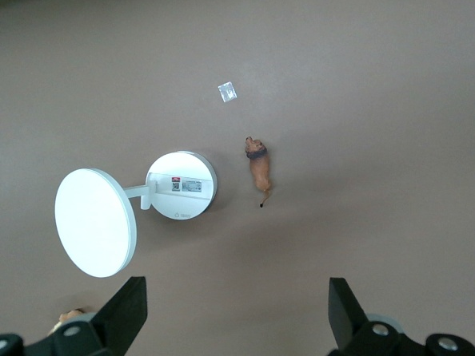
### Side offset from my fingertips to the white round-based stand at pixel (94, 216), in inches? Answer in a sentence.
The TCP must translate sideways to align with the white round-based stand at pixel (94, 216), by 6.3 in left.

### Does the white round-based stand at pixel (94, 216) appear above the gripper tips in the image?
Yes.

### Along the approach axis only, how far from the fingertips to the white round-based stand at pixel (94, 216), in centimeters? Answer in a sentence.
The forward offset of the white round-based stand at pixel (94, 216) from the gripper's fingertips along the tool axis is 15.7 cm.

